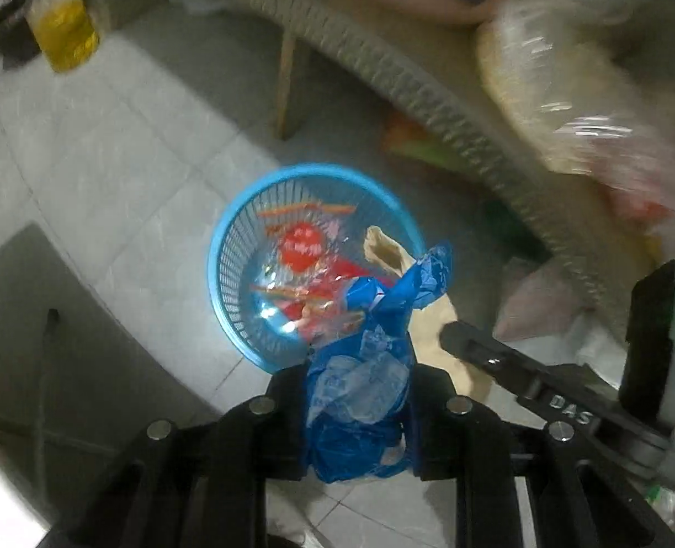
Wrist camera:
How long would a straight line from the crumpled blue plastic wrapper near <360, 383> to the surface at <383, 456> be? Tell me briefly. My estimate is 2.6 cm.
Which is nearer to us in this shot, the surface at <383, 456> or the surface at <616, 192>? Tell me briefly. The surface at <383, 456>.
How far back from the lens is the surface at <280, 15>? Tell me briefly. Its depth is about 31.1 cm.
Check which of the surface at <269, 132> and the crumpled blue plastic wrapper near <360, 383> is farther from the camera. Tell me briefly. It would be the surface at <269, 132>.
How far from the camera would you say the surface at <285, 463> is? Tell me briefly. About 6.7 cm from the camera.
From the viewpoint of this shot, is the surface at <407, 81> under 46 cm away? yes
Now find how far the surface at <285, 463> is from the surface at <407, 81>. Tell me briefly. Close to 33.2 cm.
